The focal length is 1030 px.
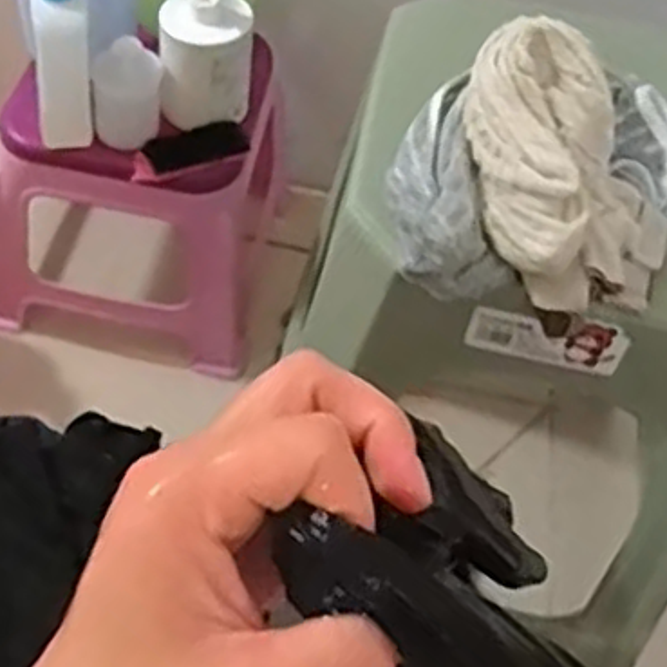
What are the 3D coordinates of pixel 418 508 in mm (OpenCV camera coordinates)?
(22, 45, 279)

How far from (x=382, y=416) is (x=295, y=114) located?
97.8 centimetres

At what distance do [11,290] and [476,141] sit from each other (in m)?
0.661

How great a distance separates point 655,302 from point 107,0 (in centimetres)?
58.4

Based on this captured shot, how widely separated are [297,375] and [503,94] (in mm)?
352

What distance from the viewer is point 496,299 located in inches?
23.96

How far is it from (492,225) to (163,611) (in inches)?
15.28

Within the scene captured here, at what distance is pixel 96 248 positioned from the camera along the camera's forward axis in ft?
4.047

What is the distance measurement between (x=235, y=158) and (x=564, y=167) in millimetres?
450

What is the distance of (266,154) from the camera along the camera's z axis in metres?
1.126

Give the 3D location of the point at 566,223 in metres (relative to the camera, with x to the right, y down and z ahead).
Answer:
(0.125, -0.060, 0.565)

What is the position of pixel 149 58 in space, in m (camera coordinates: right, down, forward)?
(-0.166, -0.248, 0.904)

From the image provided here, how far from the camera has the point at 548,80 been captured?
0.597 meters

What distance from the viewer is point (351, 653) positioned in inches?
9.52

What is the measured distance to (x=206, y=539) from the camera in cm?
24.7

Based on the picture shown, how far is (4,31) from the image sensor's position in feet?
3.965

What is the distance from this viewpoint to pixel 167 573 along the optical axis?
24.6cm

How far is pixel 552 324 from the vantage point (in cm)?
61.6
